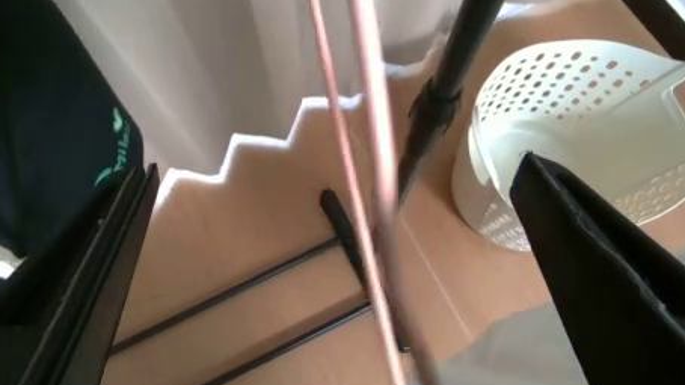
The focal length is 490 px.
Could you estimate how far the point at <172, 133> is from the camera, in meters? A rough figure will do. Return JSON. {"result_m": 1.01}
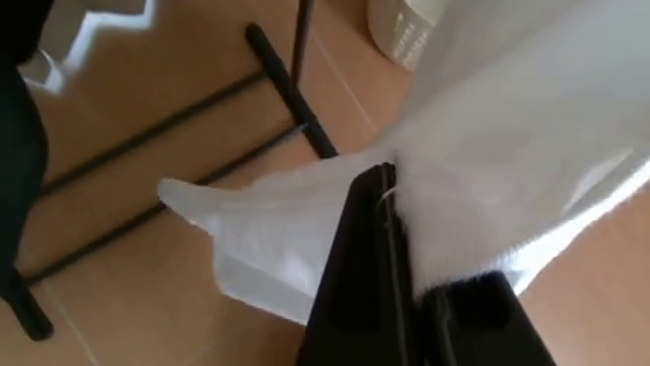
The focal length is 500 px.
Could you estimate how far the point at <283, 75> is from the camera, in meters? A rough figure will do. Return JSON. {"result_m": 1.30}
